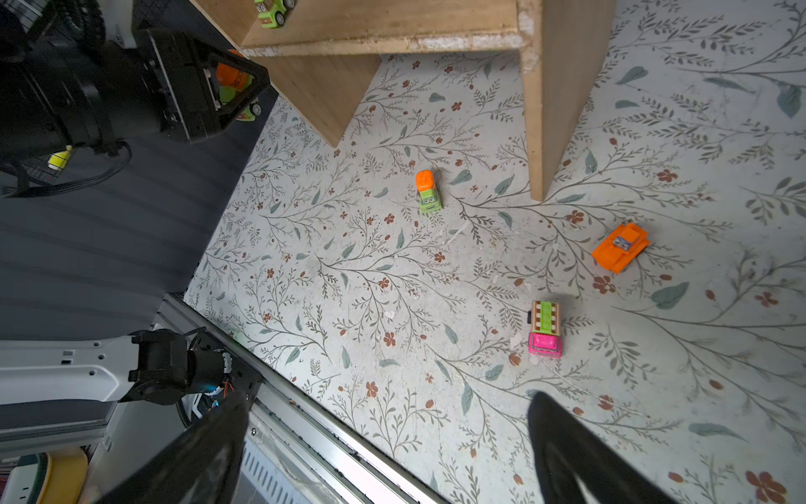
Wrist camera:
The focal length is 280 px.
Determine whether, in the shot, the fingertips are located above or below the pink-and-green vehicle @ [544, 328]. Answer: In the shot, the fingertips are below the pink-and-green vehicle @ [544, 328].
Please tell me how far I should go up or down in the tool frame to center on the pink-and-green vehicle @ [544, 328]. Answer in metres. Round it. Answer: Move the gripper 0.10 m down.
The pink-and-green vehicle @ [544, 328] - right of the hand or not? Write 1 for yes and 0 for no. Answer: 1
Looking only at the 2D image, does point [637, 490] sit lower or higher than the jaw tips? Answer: Point [637, 490] is lower in the 2D image.
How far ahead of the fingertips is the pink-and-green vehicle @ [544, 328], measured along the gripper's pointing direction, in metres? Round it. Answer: Roughly 0.15 m ahead of the tips.
